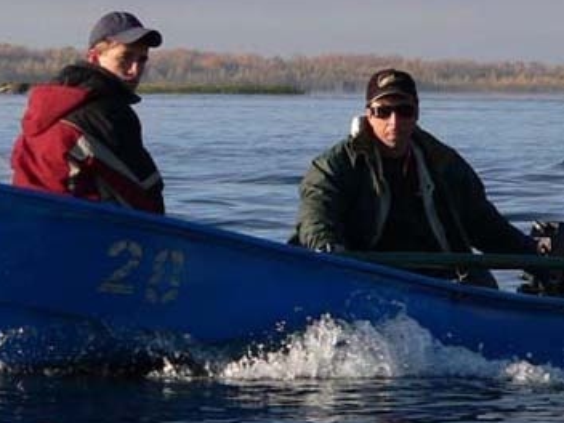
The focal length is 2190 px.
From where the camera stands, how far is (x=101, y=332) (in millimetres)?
11438

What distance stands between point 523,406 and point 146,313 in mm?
1987

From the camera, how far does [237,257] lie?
1114 cm

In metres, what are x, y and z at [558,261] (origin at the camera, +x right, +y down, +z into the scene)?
(1.55, 0.28, 12.32)

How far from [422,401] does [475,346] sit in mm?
836

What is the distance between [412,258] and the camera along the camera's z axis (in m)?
11.7

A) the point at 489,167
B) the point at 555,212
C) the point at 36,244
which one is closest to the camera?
the point at 36,244

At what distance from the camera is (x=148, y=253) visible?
1105cm

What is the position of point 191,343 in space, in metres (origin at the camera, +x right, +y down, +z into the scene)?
(-0.48, 0.70, 11.53)

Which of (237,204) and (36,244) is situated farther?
(237,204)

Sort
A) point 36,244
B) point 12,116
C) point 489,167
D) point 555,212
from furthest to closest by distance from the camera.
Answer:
point 12,116
point 489,167
point 555,212
point 36,244

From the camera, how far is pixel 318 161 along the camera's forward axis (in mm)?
11586

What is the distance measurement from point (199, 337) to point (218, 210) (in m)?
13.7

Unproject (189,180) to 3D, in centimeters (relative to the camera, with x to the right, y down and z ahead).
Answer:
(-129, -44, 3061)

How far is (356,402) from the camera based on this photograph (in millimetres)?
11043

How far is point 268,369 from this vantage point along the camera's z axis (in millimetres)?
11688

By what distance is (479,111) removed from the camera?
78.4 meters

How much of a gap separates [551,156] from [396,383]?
91.2 feet

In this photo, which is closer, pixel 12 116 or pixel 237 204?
pixel 237 204

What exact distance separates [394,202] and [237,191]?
1642cm

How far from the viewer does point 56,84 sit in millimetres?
10926

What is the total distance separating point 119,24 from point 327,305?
1875 mm
